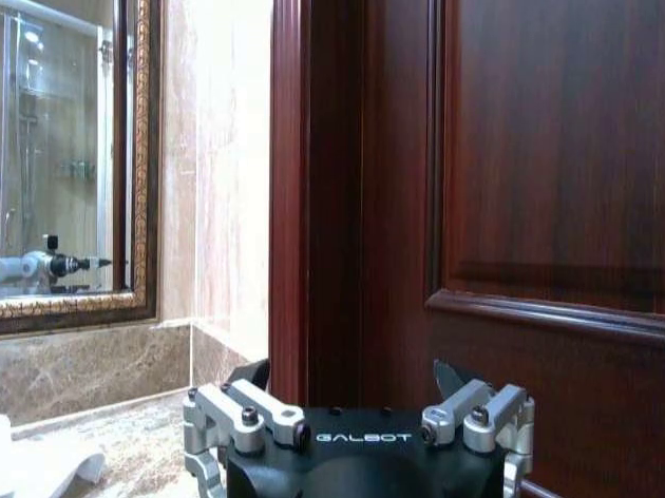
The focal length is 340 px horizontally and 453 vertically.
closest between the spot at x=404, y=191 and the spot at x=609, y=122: The spot at x=609, y=122
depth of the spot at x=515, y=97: 356 mm
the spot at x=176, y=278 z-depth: 797 mm
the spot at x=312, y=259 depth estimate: 479 mm
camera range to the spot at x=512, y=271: 356 mm
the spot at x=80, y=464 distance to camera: 473 mm
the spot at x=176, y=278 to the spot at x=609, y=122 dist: 795 mm
